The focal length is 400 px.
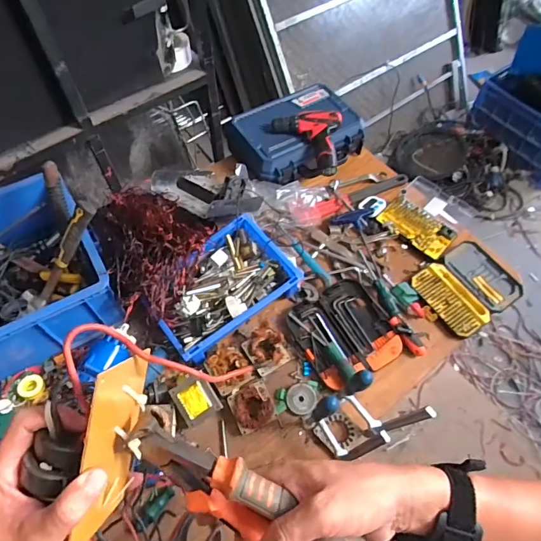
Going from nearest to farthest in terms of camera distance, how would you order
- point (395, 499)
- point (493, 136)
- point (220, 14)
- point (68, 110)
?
point (395, 499)
point (68, 110)
point (220, 14)
point (493, 136)

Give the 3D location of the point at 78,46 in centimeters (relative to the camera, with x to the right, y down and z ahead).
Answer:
(-41.2, -48.0, 86.4)

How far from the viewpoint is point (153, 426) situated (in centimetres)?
28.7

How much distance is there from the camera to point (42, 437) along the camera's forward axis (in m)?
0.276

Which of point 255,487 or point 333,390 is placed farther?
point 333,390

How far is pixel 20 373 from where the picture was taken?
0.835 metres

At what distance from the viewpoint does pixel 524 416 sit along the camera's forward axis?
1.636 m

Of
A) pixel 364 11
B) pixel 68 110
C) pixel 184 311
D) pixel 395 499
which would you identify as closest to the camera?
pixel 395 499

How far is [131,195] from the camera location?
856 millimetres

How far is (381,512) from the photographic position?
281mm

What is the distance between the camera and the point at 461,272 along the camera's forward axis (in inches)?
41.36

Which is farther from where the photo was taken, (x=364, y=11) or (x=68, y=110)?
(x=364, y=11)

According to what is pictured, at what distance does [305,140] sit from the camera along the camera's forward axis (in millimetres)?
1105

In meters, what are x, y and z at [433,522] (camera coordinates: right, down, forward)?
(0.119, 0.185, 0.295)

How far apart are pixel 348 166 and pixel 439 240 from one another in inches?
13.57

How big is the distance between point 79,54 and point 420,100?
2.069 m

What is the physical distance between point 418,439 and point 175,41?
158.4 centimetres

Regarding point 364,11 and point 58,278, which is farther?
point 364,11

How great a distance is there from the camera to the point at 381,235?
3.508ft

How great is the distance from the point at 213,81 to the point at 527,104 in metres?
1.920

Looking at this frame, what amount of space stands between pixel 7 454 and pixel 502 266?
1.106 m

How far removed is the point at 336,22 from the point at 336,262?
1.507 m

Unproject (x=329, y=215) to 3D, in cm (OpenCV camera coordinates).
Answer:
(16.0, -14.8, 108.6)
